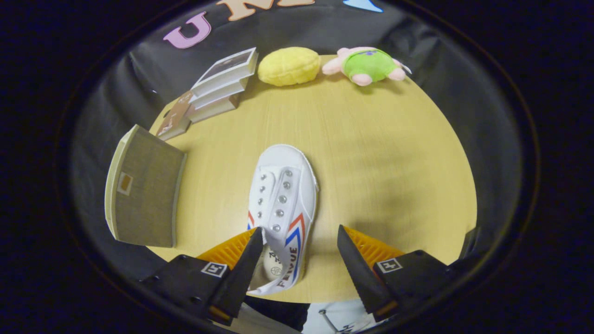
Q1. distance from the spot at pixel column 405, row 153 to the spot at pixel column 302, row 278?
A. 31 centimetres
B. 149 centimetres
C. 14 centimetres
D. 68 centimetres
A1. A.

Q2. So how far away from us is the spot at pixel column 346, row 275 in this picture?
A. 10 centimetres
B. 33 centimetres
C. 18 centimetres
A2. C.

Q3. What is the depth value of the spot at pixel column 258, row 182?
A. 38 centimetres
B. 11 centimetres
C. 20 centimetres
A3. C.

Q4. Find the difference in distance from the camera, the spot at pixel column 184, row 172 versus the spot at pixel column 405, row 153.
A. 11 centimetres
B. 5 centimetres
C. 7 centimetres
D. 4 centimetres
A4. C.

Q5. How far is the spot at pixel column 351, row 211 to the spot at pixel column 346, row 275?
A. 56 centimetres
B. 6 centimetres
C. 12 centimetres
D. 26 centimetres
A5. C.

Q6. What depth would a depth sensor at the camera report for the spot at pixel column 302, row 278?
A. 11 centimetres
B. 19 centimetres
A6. B.

